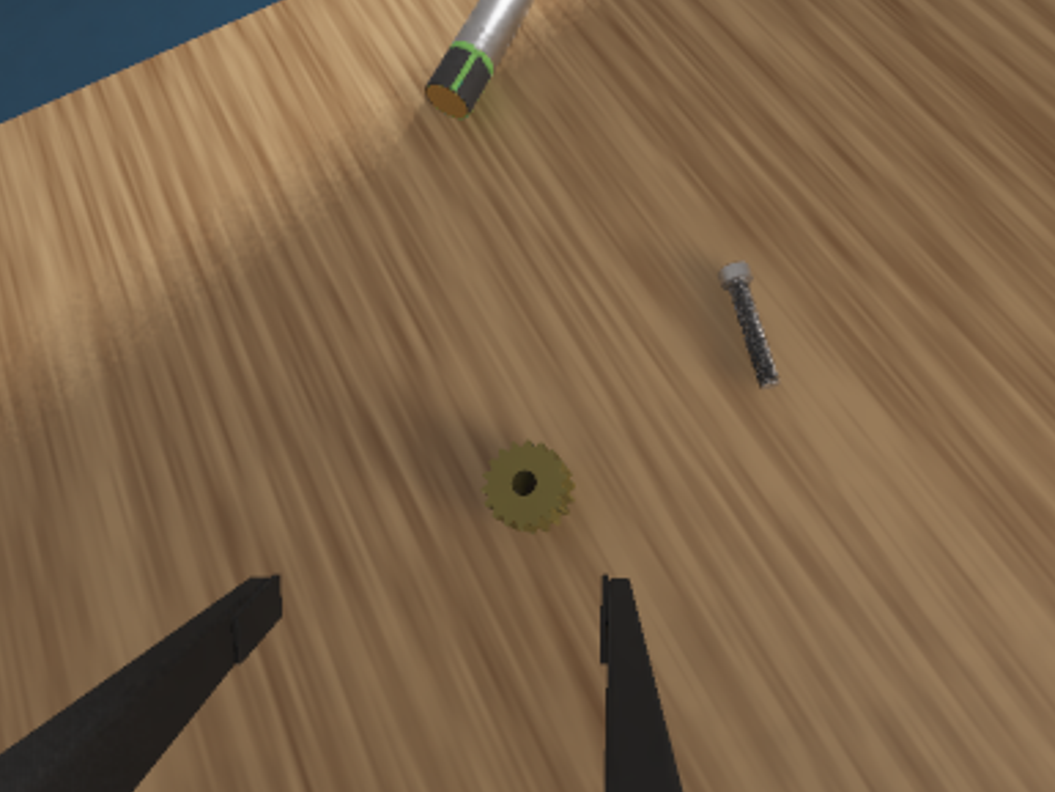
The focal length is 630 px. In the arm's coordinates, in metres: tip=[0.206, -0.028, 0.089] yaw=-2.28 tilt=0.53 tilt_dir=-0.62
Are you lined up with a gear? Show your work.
Gear: pixel (516, 478)
Going straight down, the gripper lands at: (509, 590)
Offset right in the picture ≈ 0.004 m
Offset up in the picture ≈ 0.032 m
Picture right, in the arm's axes = (cos(yaw), sin(yaw)) = (cos(-2.28), sin(-2.28)) = (-0.651, -0.759)
Picture up, in the arm's axes = (-sin(yaw), cos(yaw)) = (0.759, -0.651)
Move = offset right × picture right + offset up × picture up = 0.004 × (-0.651, -0.759) + 0.032 × (0.759, -0.651) = (0.022, -0.024) m
Goal = tip + move = (0.206, -0.028) + (0.022, -0.024) = (0.228, -0.052) m
Length of the move = √(0.022² + (-0.024)²) = 0.033 m
Lined up (within 0.02 m)? 0.033 ≥ 0.02, so no
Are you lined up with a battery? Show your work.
Battery: pixel (480, 45)
Going straight down, the gripper lands at: (509, 590)
Offset right in the picture ≈ -0.023 m
Offset up in the picture ≈ 0.215 m
Picture right, in the arm's axes = (cos(yaw), sin(yaw)) = (cos(-2.28), sin(-2.28)) = (-0.651, -0.759)
Picture up, in the arm's axes = (-sin(yaw), cos(yaw)) = (0.759, -0.651)
Move = offset right × picture right + offset up × picture up = -0.023 × (-0.651, -0.759) + 0.215 × (0.759, -0.651) = (0.178, -0.123) m
Goal = tip + move = (0.206, -0.028) + (0.178, -0.123) = (0.384, -0.151) m
Length of the move = √(0.178² + (-0.123)²) = 0.216 m
Lined up (within 0.02 m)? 0.216 ≥ 0.02, so no
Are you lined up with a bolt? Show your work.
Bolt: pixel (749, 319)
Going straight down, the gripper lands at: (509, 590)
Offset right in the picture ≈ 0.083 m
Offset up in the picture ≈ 0.089 m
Picture right, in the arm's axes = (cos(yaw), sin(yaw)) = (cos(-2.28), sin(-2.28)) = (-0.651, -0.759)
Picture up, in the arm's axes = (-sin(yaw), cos(yaw)) = (0.759, -0.651)
Move = offset right × picture right + offset up × picture up = 0.083 × (-0.651, -0.759) + 0.089 × (0.759, -0.651) = (0.014, -0.121) m
Goal = tip + move = (0.206, -0.028) + (0.014, -0.121) = (0.220, -0.149) m
Length of the move = √(0.014² + (-0.121)²) = 0.122 m
Lined up (within 0.02 m)? 0.122 ≥ 0.02, so no
